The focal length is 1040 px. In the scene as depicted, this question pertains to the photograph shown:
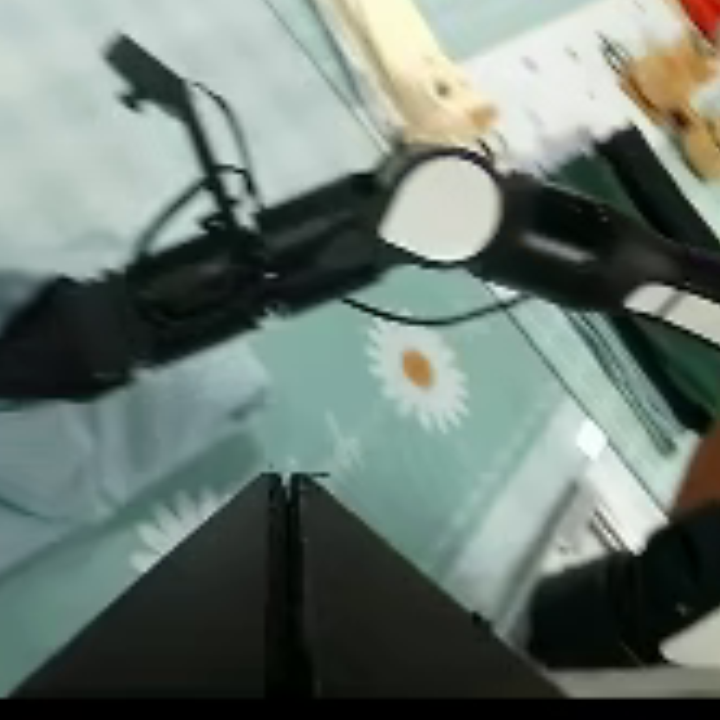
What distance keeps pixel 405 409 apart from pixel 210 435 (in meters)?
0.20

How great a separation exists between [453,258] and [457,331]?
43.4cm

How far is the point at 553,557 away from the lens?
0.89 meters

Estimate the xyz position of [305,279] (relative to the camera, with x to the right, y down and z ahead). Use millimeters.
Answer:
(-27, -41, 528)

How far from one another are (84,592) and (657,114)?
110.4 centimetres

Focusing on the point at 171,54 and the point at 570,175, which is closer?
the point at 171,54

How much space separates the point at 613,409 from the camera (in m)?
1.06

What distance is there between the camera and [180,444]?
68.5 cm

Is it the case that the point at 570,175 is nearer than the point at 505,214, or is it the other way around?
the point at 505,214

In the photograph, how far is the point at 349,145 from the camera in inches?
38.29

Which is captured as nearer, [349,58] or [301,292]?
[301,292]

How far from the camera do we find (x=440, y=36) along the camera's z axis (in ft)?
3.75

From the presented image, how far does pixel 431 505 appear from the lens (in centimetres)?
82.1

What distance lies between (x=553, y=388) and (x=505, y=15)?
1.716ft

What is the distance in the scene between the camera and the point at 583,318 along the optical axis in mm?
1092

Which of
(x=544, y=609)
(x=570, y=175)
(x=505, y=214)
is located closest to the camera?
(x=505, y=214)

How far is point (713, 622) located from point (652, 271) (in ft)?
0.80

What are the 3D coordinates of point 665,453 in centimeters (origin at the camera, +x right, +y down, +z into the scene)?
(30.8, 9.4, 107.1)

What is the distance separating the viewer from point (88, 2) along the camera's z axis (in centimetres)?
83.9

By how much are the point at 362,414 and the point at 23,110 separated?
1.114ft

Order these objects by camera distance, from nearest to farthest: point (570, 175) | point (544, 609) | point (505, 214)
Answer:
point (505, 214) < point (544, 609) < point (570, 175)

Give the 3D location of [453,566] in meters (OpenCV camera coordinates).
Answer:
(0.071, 0.157, 0.802)

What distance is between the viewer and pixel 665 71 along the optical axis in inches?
56.29
